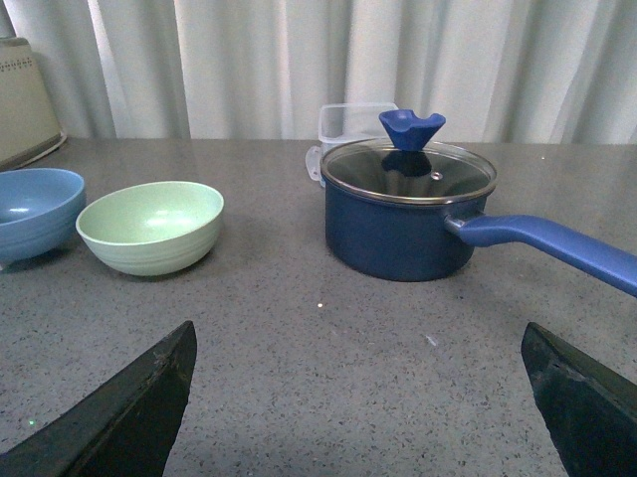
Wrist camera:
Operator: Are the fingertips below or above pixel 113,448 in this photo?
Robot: In the photo, the fingertips are above pixel 113,448.
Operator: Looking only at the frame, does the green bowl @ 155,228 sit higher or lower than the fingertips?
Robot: In the frame, the green bowl @ 155,228 appears higher than the fingertips.
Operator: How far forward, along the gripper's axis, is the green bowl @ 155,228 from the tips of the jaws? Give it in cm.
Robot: That'd be 31.4cm.
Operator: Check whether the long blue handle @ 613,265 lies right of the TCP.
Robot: Yes.
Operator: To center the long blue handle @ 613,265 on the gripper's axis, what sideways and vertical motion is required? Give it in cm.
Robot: The gripper should go 16.6cm right and 5.8cm down.
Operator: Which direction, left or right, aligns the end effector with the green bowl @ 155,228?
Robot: Looks like left.
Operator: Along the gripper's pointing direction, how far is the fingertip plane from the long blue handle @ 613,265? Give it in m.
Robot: Around 0.119m forward.
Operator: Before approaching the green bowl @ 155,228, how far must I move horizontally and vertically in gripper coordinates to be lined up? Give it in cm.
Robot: Move 19.1cm left and 13.6cm down.
